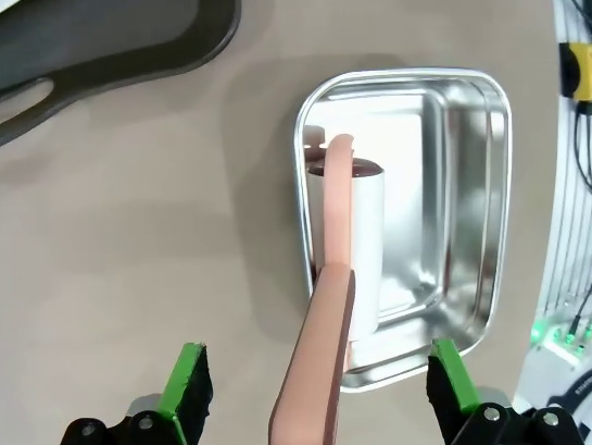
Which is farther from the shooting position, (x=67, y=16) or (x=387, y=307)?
(x=387, y=307)

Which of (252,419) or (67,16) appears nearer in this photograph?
(67,16)

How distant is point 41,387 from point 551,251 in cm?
66.8

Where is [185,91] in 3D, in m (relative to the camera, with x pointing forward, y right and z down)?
(0.206, -0.062, -0.073)

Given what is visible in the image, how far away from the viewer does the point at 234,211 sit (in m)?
0.234

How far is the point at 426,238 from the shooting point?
27.4 cm

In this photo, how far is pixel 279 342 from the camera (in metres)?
0.270

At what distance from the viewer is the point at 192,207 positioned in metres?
0.227

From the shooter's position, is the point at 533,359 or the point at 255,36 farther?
the point at 533,359

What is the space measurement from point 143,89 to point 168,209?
71 millimetres

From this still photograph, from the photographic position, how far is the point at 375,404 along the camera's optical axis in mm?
317

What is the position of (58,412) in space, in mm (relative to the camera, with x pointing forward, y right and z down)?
(242, -187, 144)

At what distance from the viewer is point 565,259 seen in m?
0.547

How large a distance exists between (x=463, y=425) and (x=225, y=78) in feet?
0.653

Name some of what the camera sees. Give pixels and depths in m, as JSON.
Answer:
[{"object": "pan", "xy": [477, 192], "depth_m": 0.235}, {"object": "handle", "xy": [324, 387], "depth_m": 0.114}]

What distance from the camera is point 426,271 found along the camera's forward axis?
0.929 ft

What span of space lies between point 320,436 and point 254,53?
192 mm

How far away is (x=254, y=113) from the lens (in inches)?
8.63
